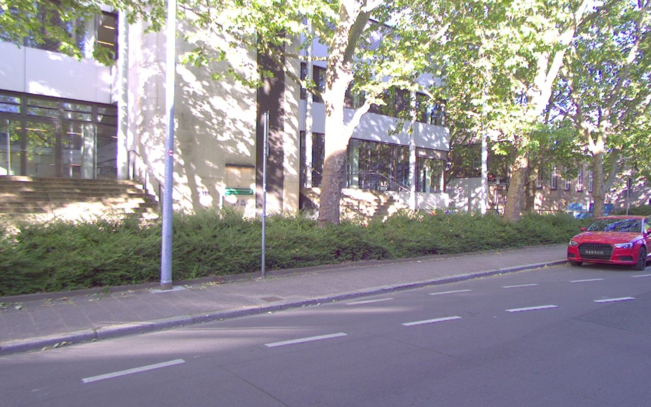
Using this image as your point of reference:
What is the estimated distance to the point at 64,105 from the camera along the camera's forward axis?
22821 mm

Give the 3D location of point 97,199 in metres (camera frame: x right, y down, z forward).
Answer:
(-7.06, -0.13, 14.38)

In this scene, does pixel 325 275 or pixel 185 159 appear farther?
pixel 185 159

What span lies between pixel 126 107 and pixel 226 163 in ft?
12.8

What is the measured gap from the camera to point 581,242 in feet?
41.6

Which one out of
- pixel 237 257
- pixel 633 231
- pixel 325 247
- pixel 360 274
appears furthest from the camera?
pixel 633 231

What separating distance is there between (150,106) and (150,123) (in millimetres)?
593

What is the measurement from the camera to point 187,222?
10044 millimetres

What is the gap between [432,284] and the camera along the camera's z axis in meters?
9.58

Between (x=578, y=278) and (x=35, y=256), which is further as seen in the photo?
(x=578, y=278)

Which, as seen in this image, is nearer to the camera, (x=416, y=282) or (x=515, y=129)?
(x=416, y=282)

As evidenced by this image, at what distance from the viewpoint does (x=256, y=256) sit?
945 cm

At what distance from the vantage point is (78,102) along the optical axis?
20.6 m

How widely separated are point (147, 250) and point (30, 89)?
1333 centimetres

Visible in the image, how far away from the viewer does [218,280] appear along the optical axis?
867 centimetres

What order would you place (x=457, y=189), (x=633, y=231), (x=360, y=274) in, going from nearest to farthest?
(x=360, y=274) < (x=633, y=231) < (x=457, y=189)

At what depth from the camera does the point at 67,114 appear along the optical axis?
76.1 feet

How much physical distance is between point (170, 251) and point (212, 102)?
10.1m

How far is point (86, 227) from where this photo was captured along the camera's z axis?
8550 mm

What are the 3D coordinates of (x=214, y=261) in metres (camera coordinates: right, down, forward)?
(-2.17, 1.08, 9.03)

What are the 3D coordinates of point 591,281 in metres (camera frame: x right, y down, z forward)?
(5.66, 1.59, 9.83)

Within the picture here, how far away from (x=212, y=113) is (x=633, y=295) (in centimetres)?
1419

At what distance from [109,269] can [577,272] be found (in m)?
10.3
